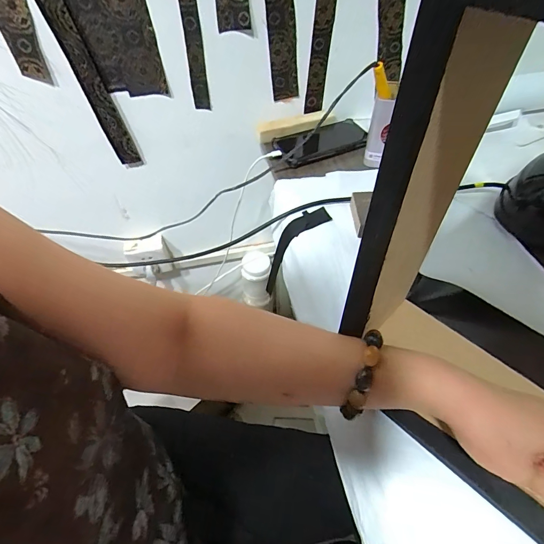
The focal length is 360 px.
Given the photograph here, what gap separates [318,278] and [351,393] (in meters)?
0.215

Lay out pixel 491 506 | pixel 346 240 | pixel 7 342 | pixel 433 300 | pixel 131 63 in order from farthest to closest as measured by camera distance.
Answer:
pixel 131 63
pixel 346 240
pixel 433 300
pixel 491 506
pixel 7 342

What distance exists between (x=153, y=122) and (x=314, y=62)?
0.289m

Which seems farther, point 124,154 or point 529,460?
point 124,154

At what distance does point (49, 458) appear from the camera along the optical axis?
0.182 meters

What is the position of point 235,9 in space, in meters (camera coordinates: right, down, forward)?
(-0.054, -0.385, 0.522)

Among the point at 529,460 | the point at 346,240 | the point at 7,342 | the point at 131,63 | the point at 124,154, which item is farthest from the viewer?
the point at 124,154

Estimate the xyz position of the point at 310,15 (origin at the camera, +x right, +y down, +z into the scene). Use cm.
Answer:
(6.1, -40.8, 56.6)

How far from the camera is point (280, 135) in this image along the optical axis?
64.4 centimetres

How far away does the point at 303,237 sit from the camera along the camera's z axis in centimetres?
50.6

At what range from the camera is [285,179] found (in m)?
0.581

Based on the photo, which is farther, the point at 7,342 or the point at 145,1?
the point at 145,1

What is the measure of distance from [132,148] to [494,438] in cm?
66.2

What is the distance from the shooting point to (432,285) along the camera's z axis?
0.444 m

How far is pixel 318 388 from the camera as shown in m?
0.283

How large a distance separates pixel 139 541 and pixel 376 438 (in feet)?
0.713

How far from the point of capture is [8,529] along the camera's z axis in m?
0.160

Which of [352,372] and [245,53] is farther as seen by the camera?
[245,53]

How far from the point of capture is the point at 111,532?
8.48 inches

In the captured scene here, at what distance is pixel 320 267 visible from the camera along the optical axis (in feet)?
1.576

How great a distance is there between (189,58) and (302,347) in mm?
512

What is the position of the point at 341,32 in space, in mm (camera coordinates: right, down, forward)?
(124, -427, 636)

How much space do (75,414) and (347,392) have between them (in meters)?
0.187
